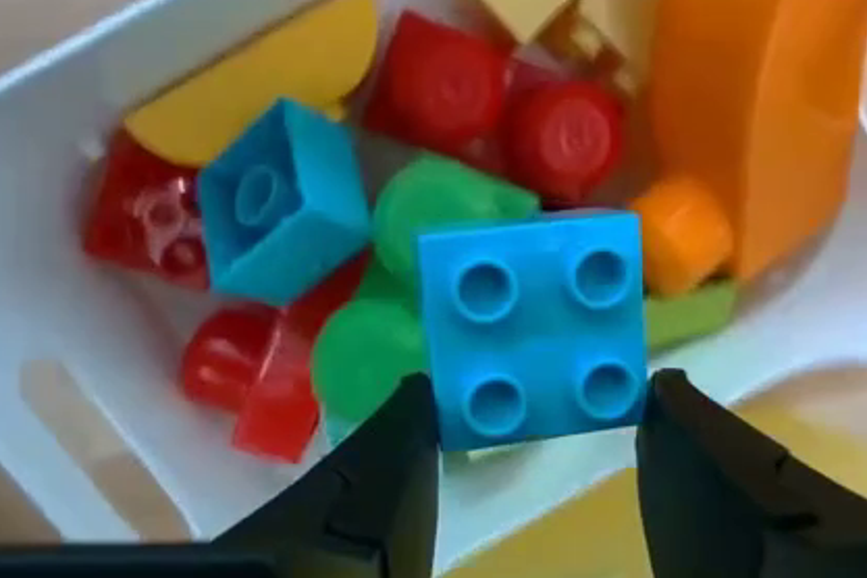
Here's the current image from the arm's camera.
If you reflected this image in a mirror held along its side edge, would the reflection show the blue block at (531, 283) to the right or left of the red two-stud block at (244, 373)?
left
Were the blue block at (531, 283) swapped with the red two-stud block at (244, 373), would the blue block at (531, 283) move toward the right side of the frame?
no
